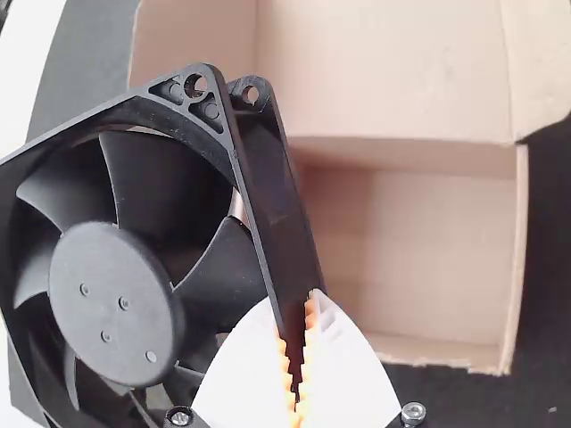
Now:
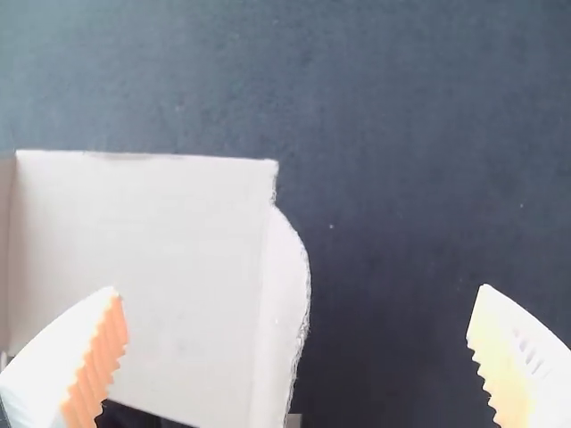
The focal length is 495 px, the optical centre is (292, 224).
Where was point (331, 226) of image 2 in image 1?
hidden
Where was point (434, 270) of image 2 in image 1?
out of view
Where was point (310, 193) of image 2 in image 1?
hidden
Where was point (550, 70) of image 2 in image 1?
out of view
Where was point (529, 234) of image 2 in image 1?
out of view
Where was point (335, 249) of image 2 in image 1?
hidden
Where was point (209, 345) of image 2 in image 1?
[470, 67]
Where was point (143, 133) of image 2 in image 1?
out of view
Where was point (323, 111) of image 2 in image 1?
out of view
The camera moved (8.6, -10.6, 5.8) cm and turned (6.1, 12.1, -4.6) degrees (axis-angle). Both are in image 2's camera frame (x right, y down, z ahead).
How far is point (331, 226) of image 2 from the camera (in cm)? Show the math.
Same point in image 1: hidden, so can't triangulate
Estimated depth ≈ 31.8 cm
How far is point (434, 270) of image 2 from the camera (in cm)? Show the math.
Same point in image 1: out of view, so can't triangulate
Estimated depth ≈ 29.6 cm
